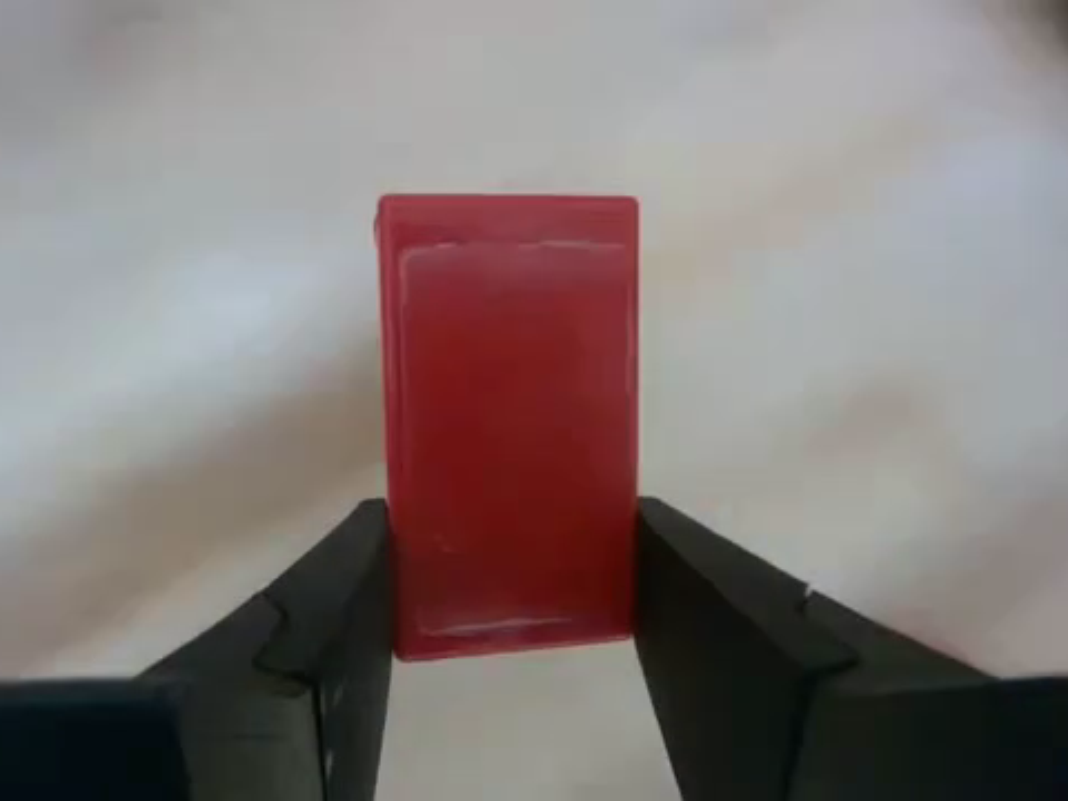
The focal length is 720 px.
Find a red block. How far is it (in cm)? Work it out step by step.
Pixel: (508, 268)
Edge pixels: (507, 196), (507, 650)
Apparent span = 650 - 196 = 454 px
Real span: about 6.1 cm
Distance = focal length * real span / apparent span = 720 * 6.1 / 454 = 9.7 cm
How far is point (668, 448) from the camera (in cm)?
17.9
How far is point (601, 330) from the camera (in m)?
0.096
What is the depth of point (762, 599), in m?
0.072
